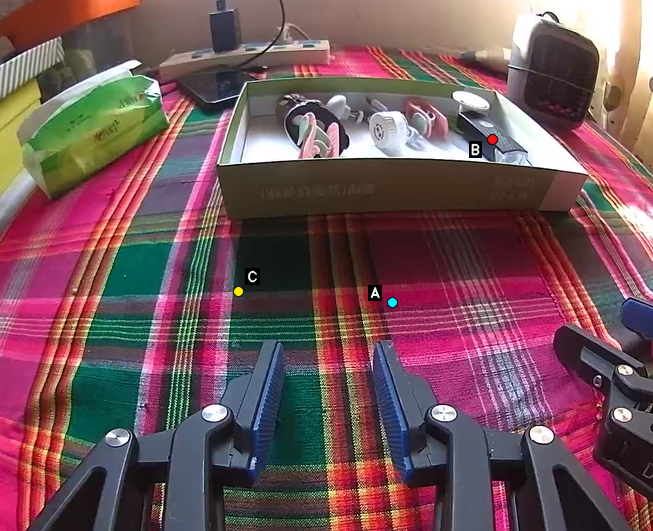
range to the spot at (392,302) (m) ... 0.14
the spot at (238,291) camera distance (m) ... 0.15
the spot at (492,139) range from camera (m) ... 0.21
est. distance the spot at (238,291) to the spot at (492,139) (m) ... 0.21
